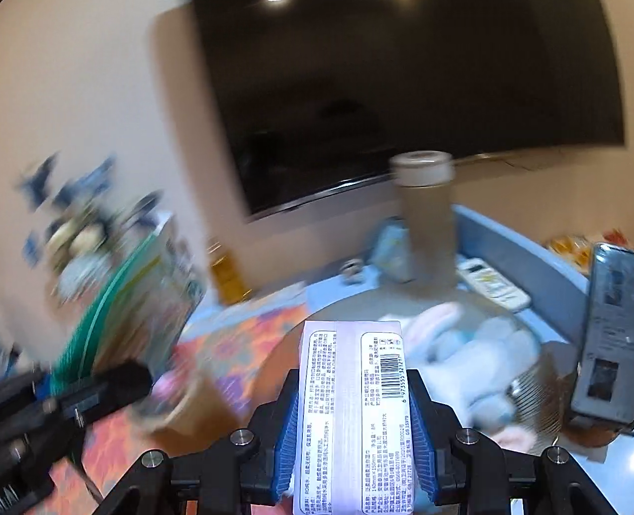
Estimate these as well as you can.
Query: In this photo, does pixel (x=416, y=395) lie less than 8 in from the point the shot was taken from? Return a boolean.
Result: True
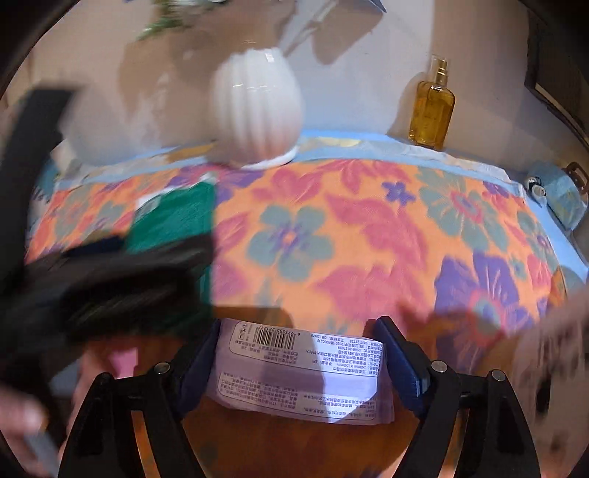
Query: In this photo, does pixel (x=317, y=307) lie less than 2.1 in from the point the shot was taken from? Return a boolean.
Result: False
